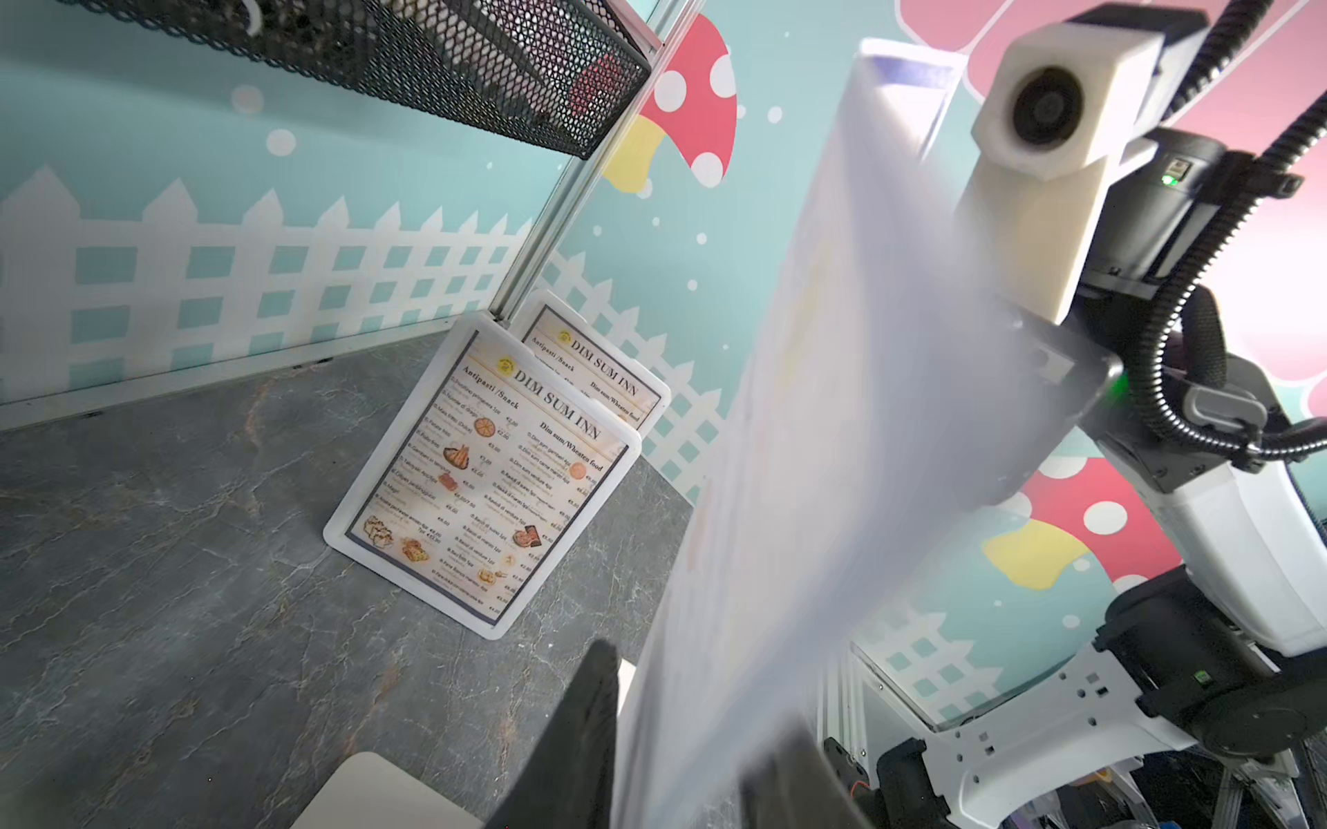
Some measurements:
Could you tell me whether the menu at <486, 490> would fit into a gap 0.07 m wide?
nope
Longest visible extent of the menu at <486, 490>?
0.215 m
